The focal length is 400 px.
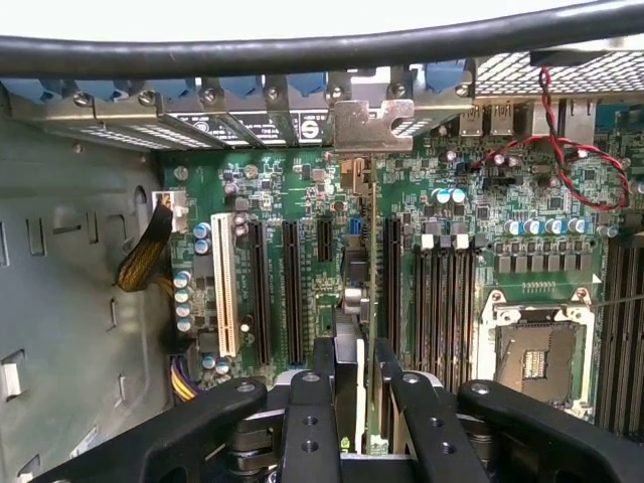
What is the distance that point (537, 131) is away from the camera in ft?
0.69

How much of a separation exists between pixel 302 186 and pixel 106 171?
4.14 inches

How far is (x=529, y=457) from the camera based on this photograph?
90 mm

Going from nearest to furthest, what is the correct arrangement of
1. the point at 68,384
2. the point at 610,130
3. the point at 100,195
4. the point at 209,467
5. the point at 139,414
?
1. the point at 209,467
2. the point at 68,384
3. the point at 100,195
4. the point at 139,414
5. the point at 610,130

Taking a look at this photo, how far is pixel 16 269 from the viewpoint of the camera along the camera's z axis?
12.9 cm

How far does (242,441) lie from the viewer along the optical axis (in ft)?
0.32

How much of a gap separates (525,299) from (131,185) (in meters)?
0.24

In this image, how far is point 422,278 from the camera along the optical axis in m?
0.24

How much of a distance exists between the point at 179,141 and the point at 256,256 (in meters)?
0.08

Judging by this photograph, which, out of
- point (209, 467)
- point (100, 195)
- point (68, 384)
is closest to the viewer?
point (209, 467)

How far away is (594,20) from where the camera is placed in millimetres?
82

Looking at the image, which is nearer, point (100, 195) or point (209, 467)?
point (209, 467)

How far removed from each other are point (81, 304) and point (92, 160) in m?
0.06

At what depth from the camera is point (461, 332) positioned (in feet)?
0.83

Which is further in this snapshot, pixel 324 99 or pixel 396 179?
pixel 396 179

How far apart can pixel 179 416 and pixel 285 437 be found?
2.6 cm

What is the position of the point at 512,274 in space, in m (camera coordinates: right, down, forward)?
(0.121, 0.018, 0.249)

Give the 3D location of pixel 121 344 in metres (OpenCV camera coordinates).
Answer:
(-0.100, 0.049, 0.197)

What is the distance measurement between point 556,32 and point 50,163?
0.536 ft

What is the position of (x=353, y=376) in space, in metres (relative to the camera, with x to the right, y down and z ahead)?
(0.011, 0.043, 0.130)

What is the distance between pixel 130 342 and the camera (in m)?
0.21

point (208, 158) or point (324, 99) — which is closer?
point (324, 99)

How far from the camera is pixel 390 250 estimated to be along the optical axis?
0.774ft
